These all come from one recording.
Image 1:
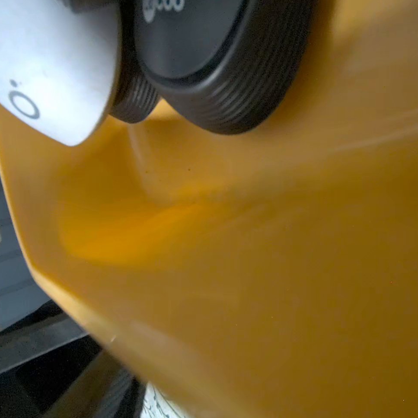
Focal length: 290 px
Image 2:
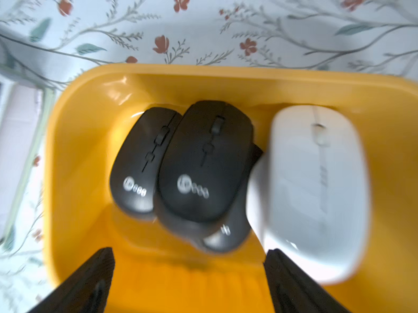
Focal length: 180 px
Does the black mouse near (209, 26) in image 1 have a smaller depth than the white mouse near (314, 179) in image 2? yes
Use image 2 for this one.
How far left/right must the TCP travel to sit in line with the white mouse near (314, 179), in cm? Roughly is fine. right: 8 cm
